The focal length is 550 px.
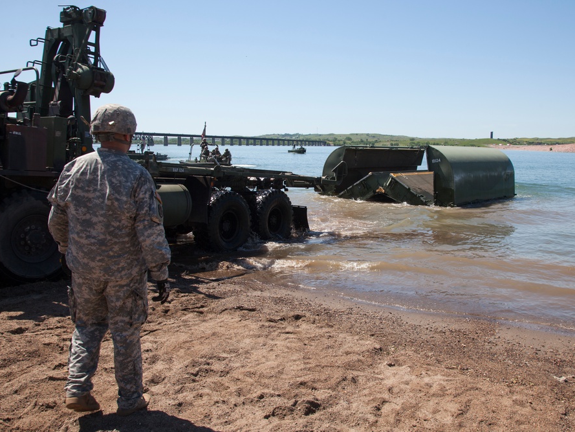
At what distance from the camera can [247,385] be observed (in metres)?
3.83

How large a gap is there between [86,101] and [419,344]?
6.28m

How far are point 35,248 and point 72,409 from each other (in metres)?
3.87

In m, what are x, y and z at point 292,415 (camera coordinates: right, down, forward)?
(0.03, 1.24, 3.43)

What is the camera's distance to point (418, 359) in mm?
4577

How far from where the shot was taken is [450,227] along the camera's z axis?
13.9m

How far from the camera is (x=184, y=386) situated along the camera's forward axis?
377 cm

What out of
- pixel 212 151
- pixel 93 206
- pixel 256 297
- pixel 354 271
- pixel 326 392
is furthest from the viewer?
pixel 212 151

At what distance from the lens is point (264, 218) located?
10617mm

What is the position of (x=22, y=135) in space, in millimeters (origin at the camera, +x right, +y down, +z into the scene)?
(-3186, -963, 6531)

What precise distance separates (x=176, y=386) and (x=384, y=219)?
12034 mm

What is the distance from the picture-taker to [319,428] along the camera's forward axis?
3280 millimetres

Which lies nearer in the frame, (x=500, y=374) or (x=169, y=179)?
(x=500, y=374)

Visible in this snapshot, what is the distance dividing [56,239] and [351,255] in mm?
6828

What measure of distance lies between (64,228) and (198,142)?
9.23m

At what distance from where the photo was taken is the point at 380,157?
2090 cm

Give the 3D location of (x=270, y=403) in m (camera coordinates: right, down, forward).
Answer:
(-0.11, 1.21, 3.57)

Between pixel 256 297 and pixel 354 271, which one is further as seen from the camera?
pixel 354 271

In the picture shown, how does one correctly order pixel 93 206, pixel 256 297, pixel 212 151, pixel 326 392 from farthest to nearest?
pixel 212 151 > pixel 256 297 > pixel 326 392 > pixel 93 206

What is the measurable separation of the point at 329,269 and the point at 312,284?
103cm

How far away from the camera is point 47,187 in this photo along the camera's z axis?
275 inches

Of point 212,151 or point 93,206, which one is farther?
point 212,151

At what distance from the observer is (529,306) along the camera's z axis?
6.83 metres
